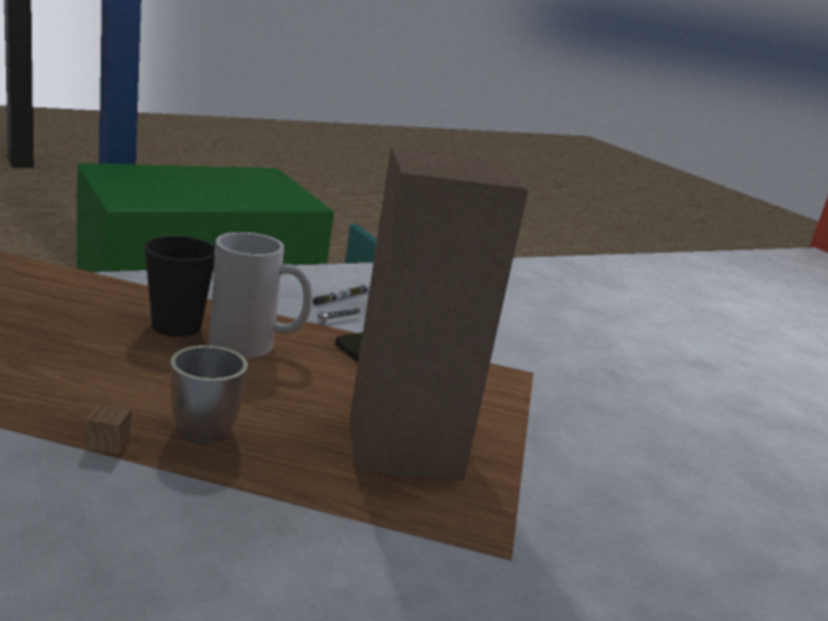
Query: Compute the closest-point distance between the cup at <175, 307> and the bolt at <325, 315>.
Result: About 13.2 cm.
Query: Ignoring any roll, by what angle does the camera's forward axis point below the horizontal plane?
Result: About 22°.
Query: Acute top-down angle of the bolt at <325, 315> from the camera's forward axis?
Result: About 47°.
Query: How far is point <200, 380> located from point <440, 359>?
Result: About 19.1 cm.
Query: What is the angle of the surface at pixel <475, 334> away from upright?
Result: About 0°.
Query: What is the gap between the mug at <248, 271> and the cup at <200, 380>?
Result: About 11.5 cm.
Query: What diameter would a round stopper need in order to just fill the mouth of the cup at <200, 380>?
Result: About 5.6 cm.
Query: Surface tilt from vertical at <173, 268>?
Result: About 7°.
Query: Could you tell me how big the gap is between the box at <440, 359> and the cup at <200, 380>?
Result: About 9.7 cm.
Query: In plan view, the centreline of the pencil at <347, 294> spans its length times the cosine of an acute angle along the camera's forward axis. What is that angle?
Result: About 37°.
